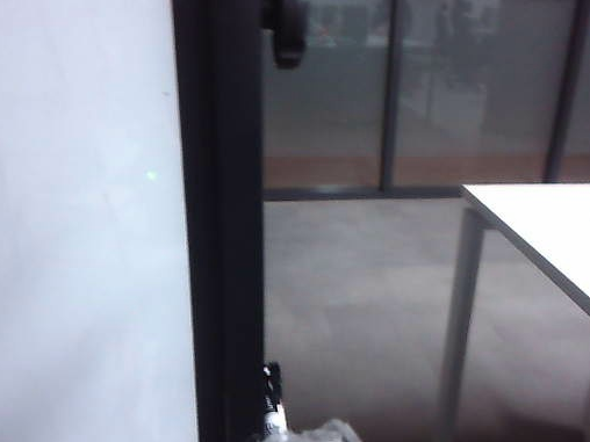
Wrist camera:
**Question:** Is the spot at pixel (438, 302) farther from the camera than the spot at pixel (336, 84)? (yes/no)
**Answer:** no

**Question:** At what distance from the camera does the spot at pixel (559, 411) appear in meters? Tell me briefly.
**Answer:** Maybe 1.51 meters.

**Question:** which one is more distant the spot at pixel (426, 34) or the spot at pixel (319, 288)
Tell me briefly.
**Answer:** I'd go with the spot at pixel (426, 34).

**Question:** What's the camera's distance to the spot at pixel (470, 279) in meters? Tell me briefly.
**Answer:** It's roughly 1.13 meters from the lens.

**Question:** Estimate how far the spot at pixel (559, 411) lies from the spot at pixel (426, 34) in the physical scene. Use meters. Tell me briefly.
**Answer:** That's roughly 2.02 meters.

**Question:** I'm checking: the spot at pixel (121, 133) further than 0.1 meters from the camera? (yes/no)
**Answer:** yes

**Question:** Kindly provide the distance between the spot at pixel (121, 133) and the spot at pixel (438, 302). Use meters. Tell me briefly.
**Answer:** It comes to 1.99 meters.

